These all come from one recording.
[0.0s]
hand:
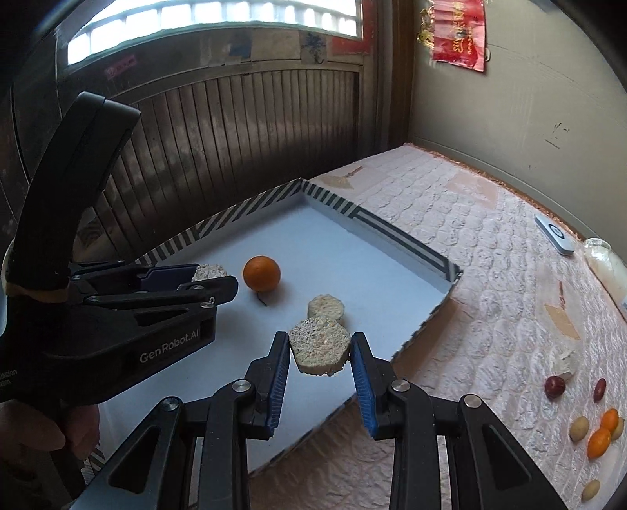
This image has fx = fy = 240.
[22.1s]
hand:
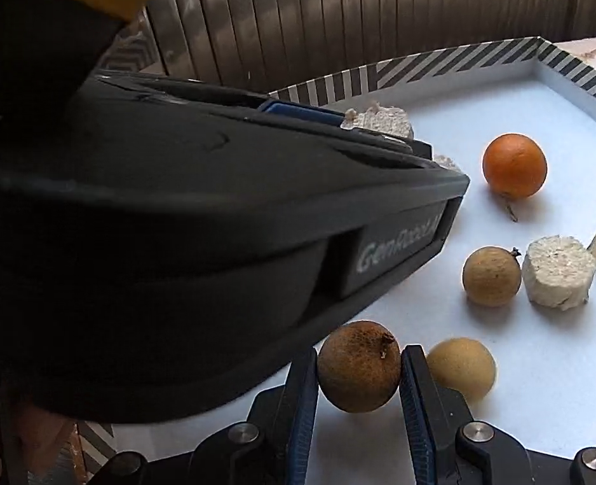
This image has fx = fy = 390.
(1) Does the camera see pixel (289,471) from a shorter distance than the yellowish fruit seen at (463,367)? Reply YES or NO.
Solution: YES.
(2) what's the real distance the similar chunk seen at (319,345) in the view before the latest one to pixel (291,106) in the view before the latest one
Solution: 470 millimeters.
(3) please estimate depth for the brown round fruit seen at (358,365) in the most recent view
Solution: 104 millimeters.
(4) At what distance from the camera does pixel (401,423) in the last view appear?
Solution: 121 millimeters.
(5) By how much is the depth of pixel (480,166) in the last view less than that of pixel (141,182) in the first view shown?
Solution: 76 millimeters.
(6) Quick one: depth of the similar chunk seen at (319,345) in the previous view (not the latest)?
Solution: 112 millimeters.
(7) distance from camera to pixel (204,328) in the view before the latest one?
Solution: 99 millimeters.
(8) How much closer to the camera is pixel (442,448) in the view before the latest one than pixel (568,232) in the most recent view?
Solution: 37 millimeters.
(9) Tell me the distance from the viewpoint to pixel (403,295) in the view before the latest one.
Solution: 208 millimeters.
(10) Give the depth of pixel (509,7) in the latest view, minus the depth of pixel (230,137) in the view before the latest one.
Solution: 59 millimeters.
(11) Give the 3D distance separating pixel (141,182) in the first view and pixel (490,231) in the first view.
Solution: 520 millimeters.
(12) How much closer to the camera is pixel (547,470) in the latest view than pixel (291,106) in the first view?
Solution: 335 millimeters.
